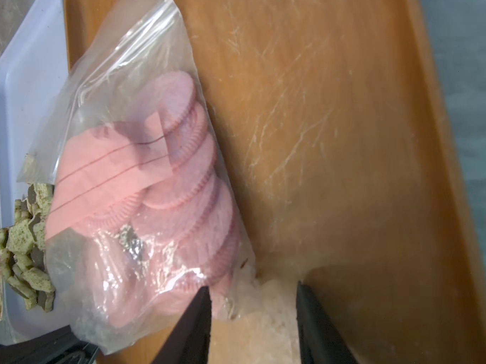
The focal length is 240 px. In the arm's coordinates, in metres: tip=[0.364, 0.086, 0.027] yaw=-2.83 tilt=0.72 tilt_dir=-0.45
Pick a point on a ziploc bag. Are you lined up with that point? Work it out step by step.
Ziploc bag: at (145, 231)
Spot straight below the gripper: (270, 287)
Gap right in the picture ~ -0.043 m
Gap up in the picture ~ 0.023 m
Picture right, in the arm's axes = (cos(yaw), sin(yaw)) = (cos(-2.83), sin(-2.83)) = (-0.952, -0.307)
Picture up, in the arm's axes = (-sin(yaw), cos(yaw)) = (0.307, -0.952)
Move = gap right * picture right + gap up * picture up = -0.043 * (-0.952, -0.307) + 0.023 * (0.307, -0.952) = (0.048, -0.009) m
Goal = tip + move = (0.364, 0.086) + (0.048, -0.009) = (0.412, 0.077) m
Length of the move = sqrt(0.048**2 + (-0.009)**2) = 0.049 m
Lined up (within 0.02 m)? 0.049 >= 0.02, so no
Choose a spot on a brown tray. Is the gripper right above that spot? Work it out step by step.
Brown tray: at (312, 54)
Spot straight below the gripper: (270, 287)
Gap right in the picture ~ 0.019 m
Gap up in the picture ~ 0.092 m
Picture right, in the arm's axes = (cos(yaw), sin(yaw)) = (cos(-2.83), sin(-2.83)) = (-0.952, -0.307)
Picture up, in the arm's axes = (-sin(yaw), cos(yaw)) = (0.307, -0.952)
Move = gap right * picture right + gap up * picture up = 0.019 * (-0.952, -0.307) + 0.092 * (0.307, -0.952) = (0.010, -0.093) m
Goal = tip + move = (0.364, 0.086) + (0.010, -0.093) = (0.374, -0.007) m
Length of the move = sqrt(0.010**2 + (-0.093)**2) = 0.094 m
Lined up (within 0.02 m)? 0.094 >= 0.02, so no
